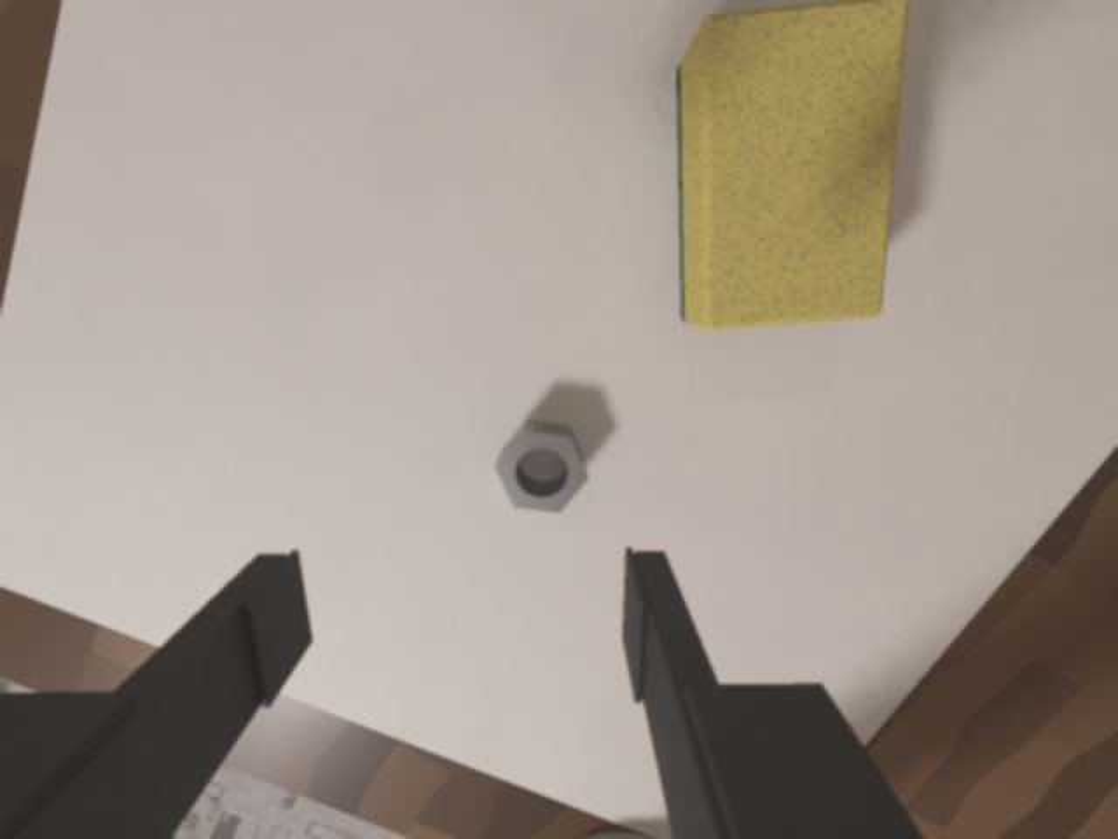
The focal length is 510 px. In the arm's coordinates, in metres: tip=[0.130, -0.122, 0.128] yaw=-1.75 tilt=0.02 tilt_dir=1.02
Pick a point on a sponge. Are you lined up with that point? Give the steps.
Sponge: pixel (788, 163)
Going straight down, the gripper lands at: (517, 424)
Gap right in the picture: about 0.085 m
Gap up in the picture: about 0.092 m
Picture right, in the arm's axes = (cos(yaw), sin(yaw)) = (cos(-1.75), sin(-1.75)) = (-0.178, -0.984)
Picture up, in the arm's axes = (-sin(yaw), cos(yaw)) = (0.984, -0.178)
Move = gap right * picture right + gap up * picture up = 0.085 * (-0.178, -0.984) + 0.092 * (0.984, -0.178) = (0.075, -0.100) m
Target = tip + move = (0.130, -0.122) + (0.075, -0.100) = (0.205, -0.222) m
Length of the move = sqrt(0.075^2 + (-0.100)^2) = 0.125 m
Lined up (within 0.02 m)? 0.125 >= 0.02, so no
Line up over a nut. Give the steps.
Nut: pixel (535, 488)
Going straight down, the gripper lands at: (517, 424)
Gap right in the picture: about 0.007 m
Gap up in the picture: about -0.024 m
Picture right, in the arm's axes = (cos(yaw), sin(yaw)) = (cos(-1.75), sin(-1.75)) = (-0.178, -0.984)
Picture up, in the arm's axes = (-sin(yaw), cos(yaw)) = (0.984, -0.178)
Move = gap right * picture right + gap up * picture up = 0.007 * (-0.178, -0.984) + (-0.024) * (0.984, -0.178) = (-0.025, -0.003) m
Target = tip + move = (0.130, -0.122) + (-0.025, -0.003) = (0.105, -0.125) m
Length of the move = sqrt((-0.025)^2 + (-0.003)^2) = 0.025 m
Lined up before moving (within 0.02 m)? 0.025 >= 0.02, so no
